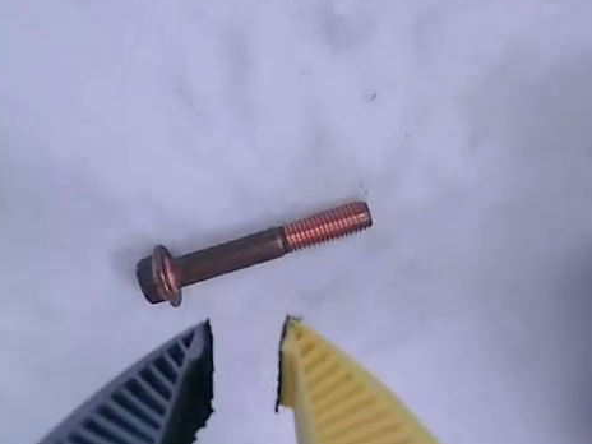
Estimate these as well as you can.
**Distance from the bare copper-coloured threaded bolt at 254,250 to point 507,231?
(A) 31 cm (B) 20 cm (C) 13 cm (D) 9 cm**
D

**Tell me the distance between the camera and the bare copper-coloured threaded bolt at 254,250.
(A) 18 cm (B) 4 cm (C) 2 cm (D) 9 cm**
A

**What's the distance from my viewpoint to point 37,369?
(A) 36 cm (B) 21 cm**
B

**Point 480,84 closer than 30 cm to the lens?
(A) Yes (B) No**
A

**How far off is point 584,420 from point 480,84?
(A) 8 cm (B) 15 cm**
B

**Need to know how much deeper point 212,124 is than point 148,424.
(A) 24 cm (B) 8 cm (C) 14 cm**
B

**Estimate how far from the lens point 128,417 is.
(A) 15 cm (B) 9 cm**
B

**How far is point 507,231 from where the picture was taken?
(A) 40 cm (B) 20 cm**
B

